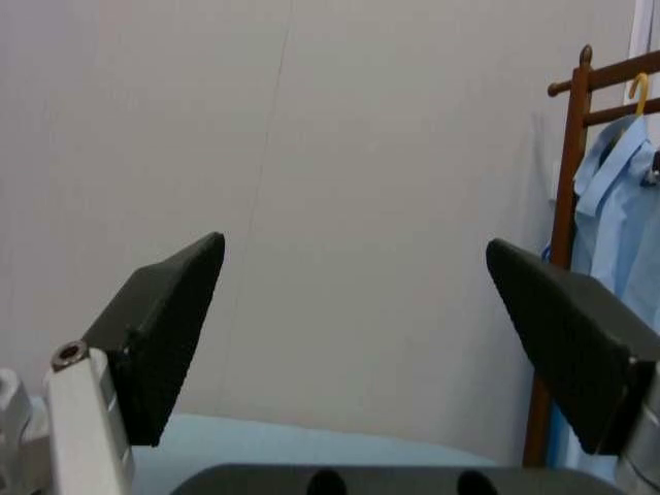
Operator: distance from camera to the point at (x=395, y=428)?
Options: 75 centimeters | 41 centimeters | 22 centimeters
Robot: 75 centimeters
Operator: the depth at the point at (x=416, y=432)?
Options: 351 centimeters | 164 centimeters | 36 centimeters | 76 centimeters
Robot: 76 centimeters
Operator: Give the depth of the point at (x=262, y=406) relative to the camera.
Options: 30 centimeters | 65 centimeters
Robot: 65 centimeters
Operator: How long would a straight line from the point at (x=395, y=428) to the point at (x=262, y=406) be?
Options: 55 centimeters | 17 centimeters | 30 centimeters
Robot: 30 centimeters
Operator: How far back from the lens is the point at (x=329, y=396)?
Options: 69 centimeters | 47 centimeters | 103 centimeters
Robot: 69 centimeters
